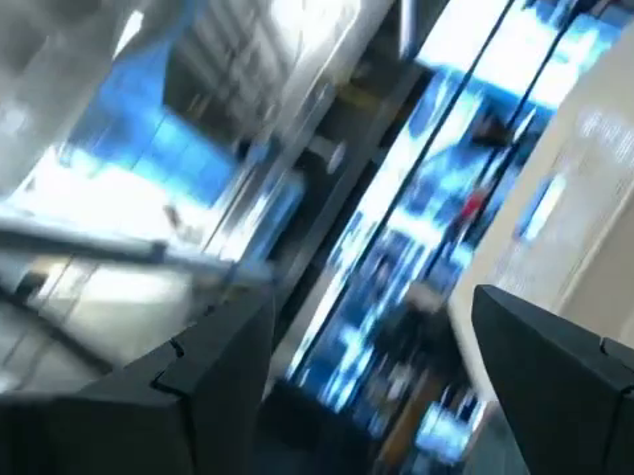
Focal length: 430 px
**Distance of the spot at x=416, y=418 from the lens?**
1687 millimeters

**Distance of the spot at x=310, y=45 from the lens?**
3309 millimeters

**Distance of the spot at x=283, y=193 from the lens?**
3571 millimeters

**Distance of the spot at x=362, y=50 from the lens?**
3607 millimeters

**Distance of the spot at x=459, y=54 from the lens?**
3312 millimeters

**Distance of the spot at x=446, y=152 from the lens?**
3221 millimeters

